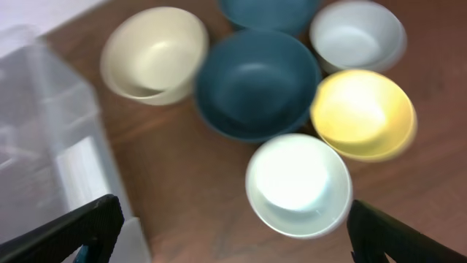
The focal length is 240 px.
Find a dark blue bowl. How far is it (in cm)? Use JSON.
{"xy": [282, 15], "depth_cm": 41.7}
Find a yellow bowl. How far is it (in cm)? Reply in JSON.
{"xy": [363, 116], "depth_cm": 33.6}
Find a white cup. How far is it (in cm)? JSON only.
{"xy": [357, 32], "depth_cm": 37.9}
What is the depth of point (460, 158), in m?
0.30
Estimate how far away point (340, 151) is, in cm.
32.2
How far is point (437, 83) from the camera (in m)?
0.33
